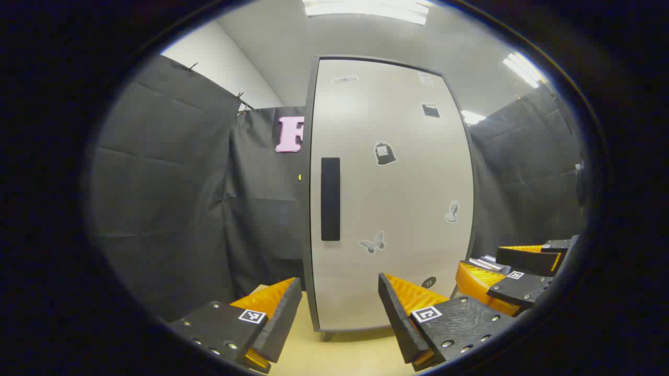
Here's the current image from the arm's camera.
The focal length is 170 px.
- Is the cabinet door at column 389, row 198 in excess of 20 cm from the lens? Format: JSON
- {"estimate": true}
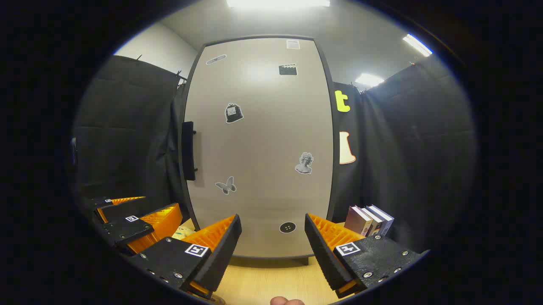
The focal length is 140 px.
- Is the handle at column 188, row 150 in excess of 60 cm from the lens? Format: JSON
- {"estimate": false}
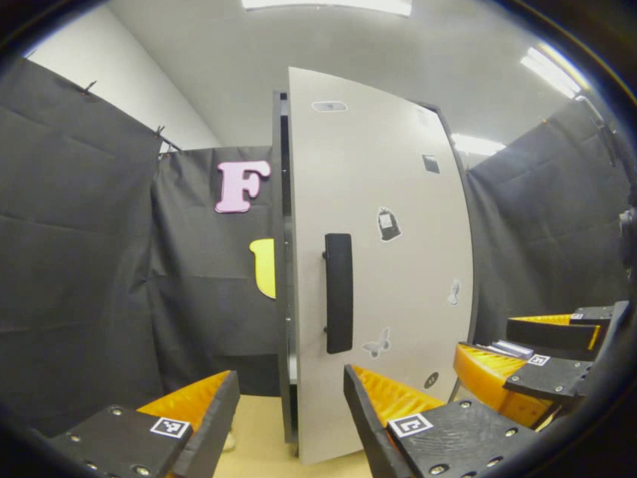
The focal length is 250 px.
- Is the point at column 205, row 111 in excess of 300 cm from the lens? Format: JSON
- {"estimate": false}
